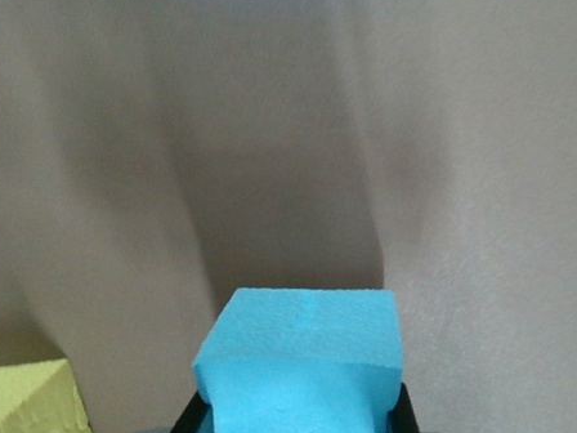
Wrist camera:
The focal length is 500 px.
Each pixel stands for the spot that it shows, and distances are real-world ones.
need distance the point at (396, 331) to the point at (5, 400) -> 157mm
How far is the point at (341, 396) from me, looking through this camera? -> 133mm
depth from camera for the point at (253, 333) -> 150mm
